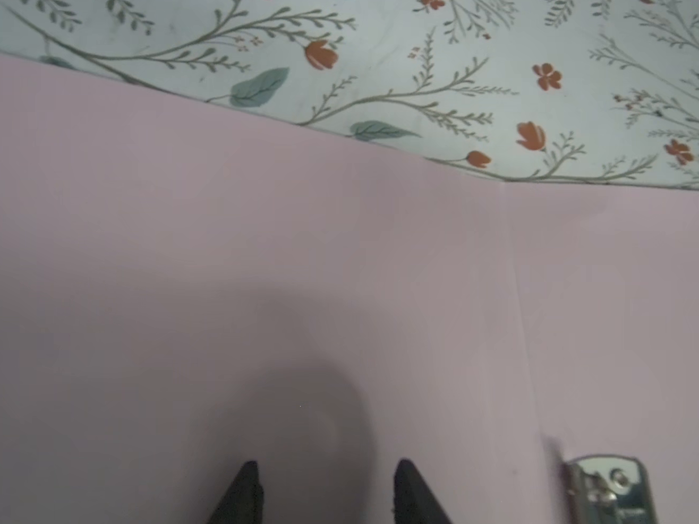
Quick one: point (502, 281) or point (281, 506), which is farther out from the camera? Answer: Point (502, 281)
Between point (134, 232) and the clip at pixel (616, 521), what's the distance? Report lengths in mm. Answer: 190 mm
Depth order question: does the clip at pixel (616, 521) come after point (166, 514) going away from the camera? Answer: Yes
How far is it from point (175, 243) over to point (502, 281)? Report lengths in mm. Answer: 127 mm
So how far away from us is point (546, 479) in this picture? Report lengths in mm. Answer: 123 mm
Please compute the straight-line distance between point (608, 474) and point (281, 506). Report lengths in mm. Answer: 112 mm
